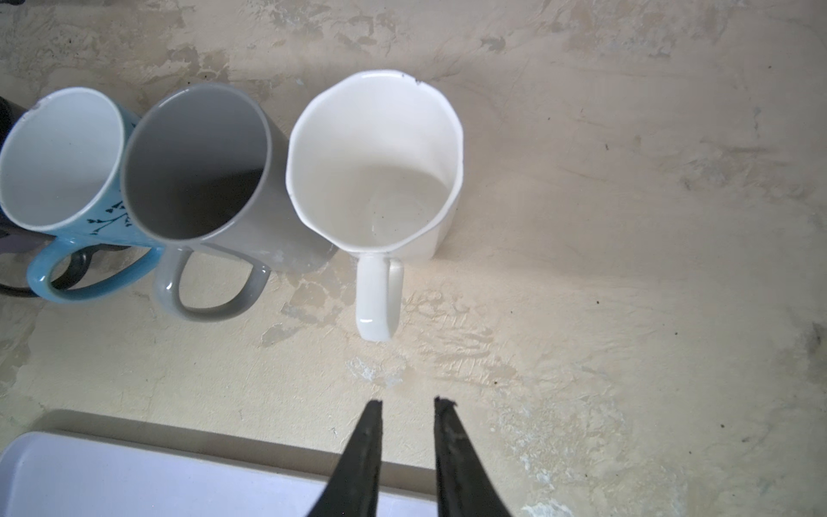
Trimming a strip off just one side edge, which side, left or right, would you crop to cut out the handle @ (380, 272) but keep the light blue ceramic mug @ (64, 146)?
right
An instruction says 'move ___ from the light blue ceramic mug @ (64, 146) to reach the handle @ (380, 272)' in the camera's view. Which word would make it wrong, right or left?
left
